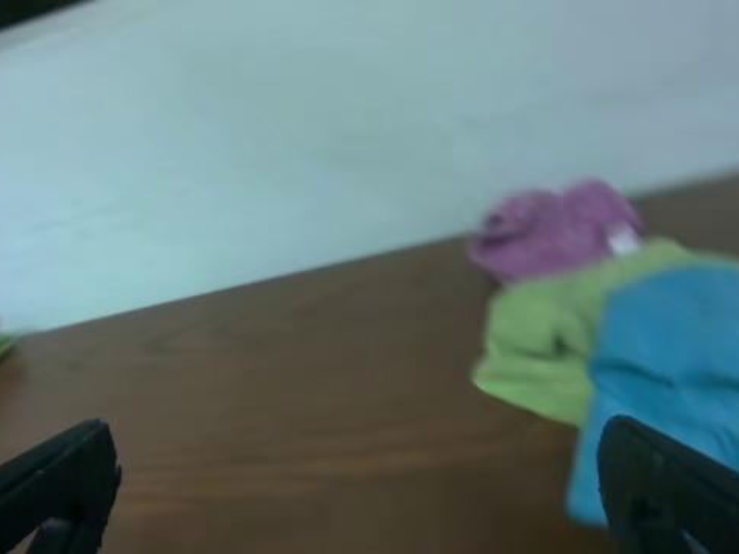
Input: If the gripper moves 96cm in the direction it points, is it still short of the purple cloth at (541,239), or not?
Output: No.
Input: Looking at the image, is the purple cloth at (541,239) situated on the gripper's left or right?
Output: Right.
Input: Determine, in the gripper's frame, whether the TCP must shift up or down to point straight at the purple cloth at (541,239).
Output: Down.
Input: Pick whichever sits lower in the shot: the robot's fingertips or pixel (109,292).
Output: The robot's fingertips.
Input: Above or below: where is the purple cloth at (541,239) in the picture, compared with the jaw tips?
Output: Above.
